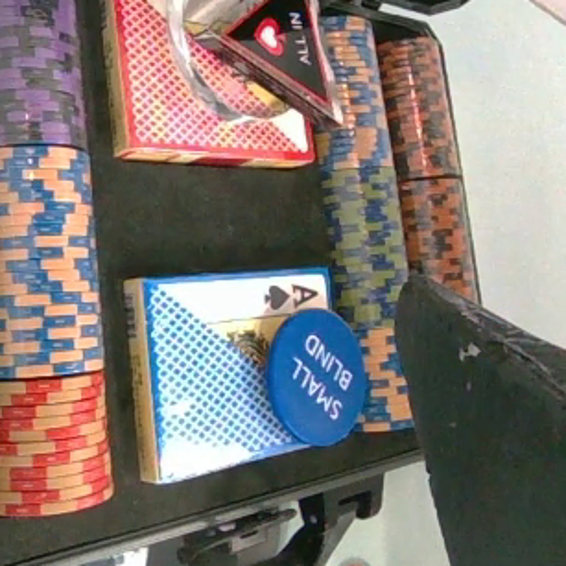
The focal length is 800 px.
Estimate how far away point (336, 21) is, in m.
0.337
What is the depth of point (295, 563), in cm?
32.1
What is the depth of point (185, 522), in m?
0.260
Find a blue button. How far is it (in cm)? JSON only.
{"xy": [314, 375], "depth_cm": 28.4}
